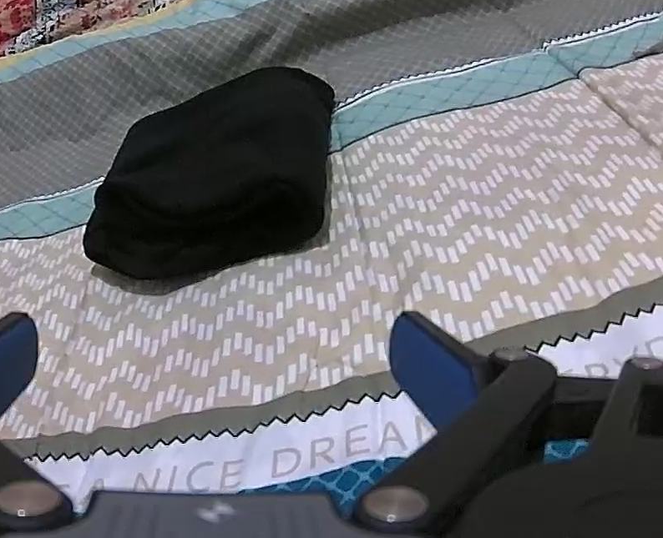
| the spot at [205, 66] range from camera | 28 inches |
| closest to lens, the spot at [268, 188] or the spot at [362, 404] | the spot at [362, 404] |
| farther one between the spot at [643, 217] and the spot at [278, 221] | the spot at [278, 221] |
| the spot at [154, 235] observed depth | 17 inches |
| depth reading for the spot at [496, 250] | 15 inches |
| straight-line distance the spot at [496, 250] to the spot at [643, 217] | 4 inches |
